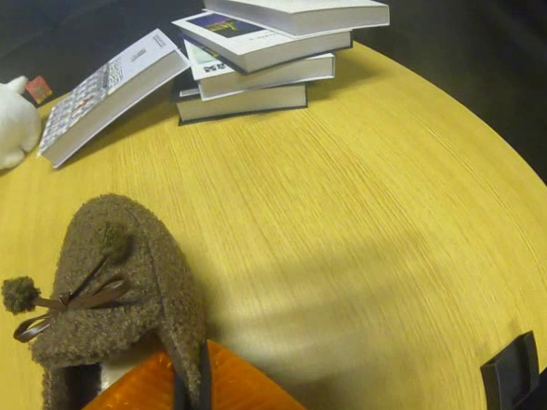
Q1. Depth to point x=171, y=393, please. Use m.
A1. 0.089m.

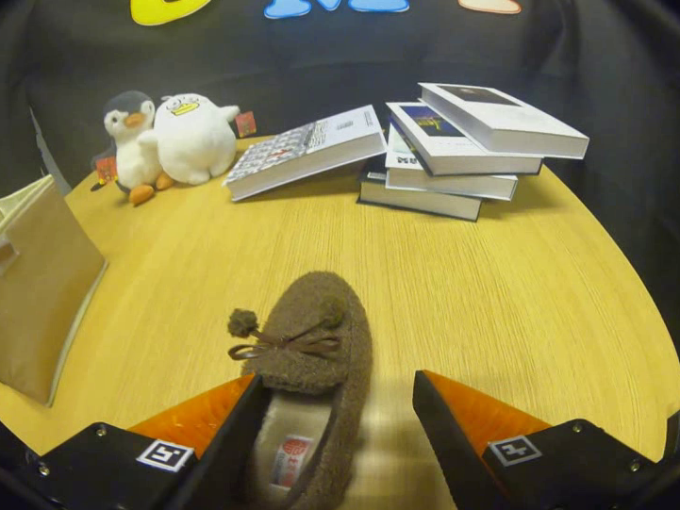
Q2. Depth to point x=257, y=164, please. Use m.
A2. 0.428m.

